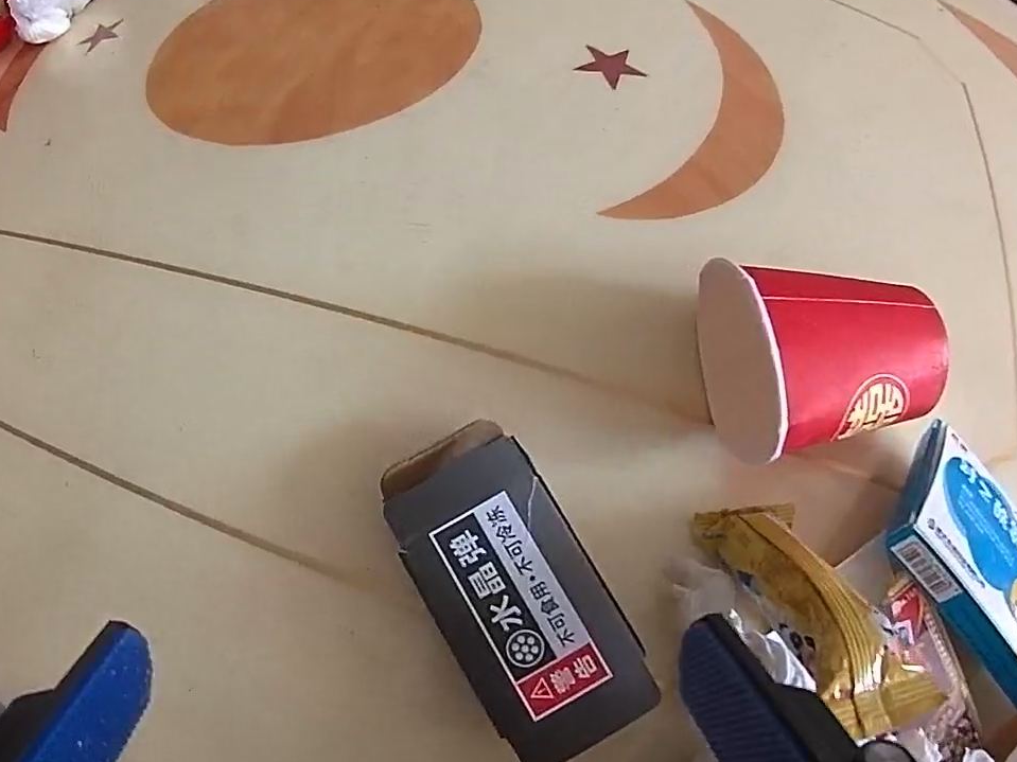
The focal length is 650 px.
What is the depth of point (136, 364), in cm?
26.8
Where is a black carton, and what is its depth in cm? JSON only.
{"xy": [518, 608], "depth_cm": 19.2}
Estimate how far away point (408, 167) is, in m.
0.282
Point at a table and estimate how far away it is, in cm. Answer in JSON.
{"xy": [311, 261], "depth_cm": 27.2}
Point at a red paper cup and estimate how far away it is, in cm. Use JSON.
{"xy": [822, 356], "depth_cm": 17.5}
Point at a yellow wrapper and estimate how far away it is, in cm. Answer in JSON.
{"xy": [817, 612], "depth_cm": 14.4}
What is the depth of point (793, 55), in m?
0.287
